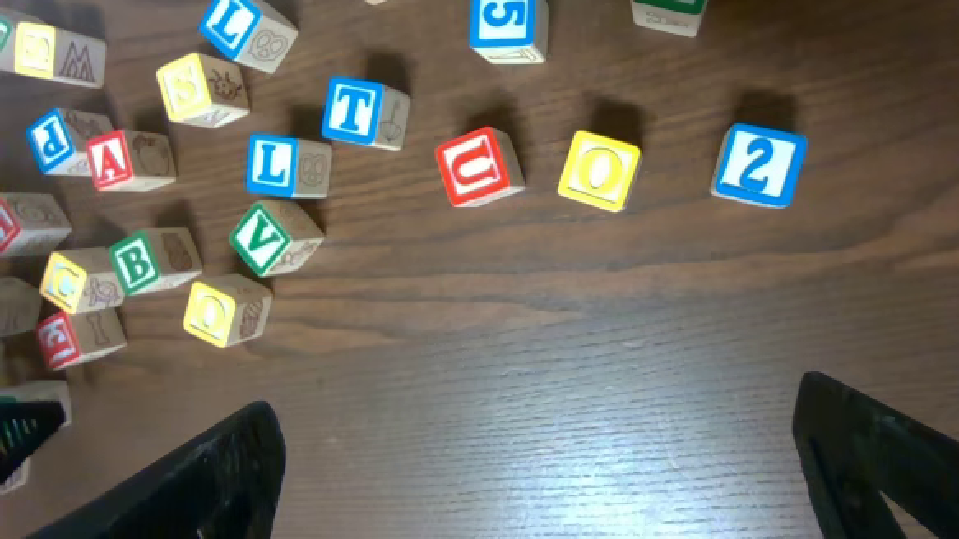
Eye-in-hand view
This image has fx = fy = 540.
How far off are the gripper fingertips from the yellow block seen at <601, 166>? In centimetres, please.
15.8
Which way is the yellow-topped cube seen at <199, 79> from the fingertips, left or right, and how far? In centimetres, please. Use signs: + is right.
-17.3
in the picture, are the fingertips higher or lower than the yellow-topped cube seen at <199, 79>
lower
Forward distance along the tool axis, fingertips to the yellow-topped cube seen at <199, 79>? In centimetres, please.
22.0
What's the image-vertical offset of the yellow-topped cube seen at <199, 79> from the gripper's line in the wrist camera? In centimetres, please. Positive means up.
+3.2
